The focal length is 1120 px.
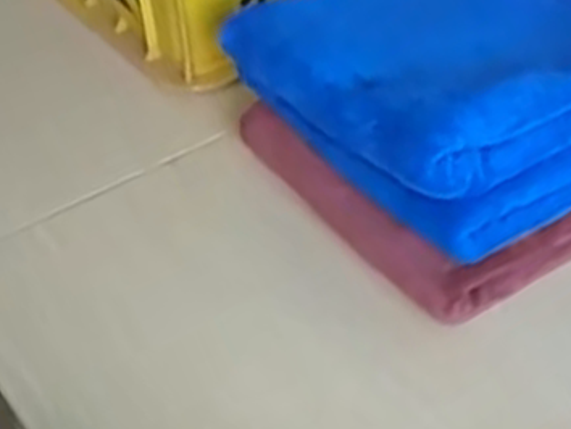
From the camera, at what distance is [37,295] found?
1.924 feet

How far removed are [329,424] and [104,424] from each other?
0.108 metres

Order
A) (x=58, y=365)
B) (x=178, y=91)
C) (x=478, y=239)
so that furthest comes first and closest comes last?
(x=178, y=91) → (x=58, y=365) → (x=478, y=239)

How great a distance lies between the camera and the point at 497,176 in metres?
0.499

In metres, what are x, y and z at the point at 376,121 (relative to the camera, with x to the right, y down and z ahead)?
(0.041, -0.041, 0.496)

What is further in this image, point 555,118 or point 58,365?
point 58,365

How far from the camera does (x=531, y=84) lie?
0.502 meters

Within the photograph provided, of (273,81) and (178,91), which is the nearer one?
(273,81)

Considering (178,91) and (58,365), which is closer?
(58,365)

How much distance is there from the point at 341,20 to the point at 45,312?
0.212 metres

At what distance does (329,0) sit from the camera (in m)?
0.600

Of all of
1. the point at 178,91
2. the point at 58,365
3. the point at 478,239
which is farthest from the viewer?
the point at 178,91

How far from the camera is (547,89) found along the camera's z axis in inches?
19.76

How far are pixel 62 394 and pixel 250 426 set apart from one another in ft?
0.308

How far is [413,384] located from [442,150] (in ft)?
0.354

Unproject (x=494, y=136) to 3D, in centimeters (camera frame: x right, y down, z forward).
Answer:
(9.2, -3.4, 48.7)

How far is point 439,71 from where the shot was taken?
1.701 ft

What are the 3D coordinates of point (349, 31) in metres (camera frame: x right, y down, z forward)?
(0.032, -0.092, 0.560)

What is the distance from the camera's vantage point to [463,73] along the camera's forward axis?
20.31 inches

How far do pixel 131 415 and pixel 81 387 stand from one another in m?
0.029

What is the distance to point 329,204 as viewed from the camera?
0.559 metres

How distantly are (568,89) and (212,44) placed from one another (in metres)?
0.239

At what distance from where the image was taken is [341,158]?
0.517 m
